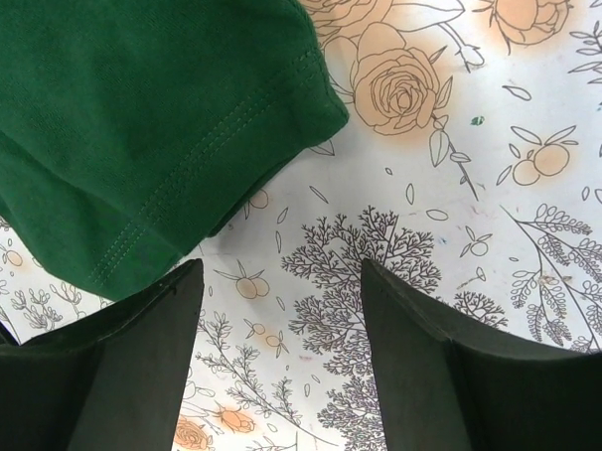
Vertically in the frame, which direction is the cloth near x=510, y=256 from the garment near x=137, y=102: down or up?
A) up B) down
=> B
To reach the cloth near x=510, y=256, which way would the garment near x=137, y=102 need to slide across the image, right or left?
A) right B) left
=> A
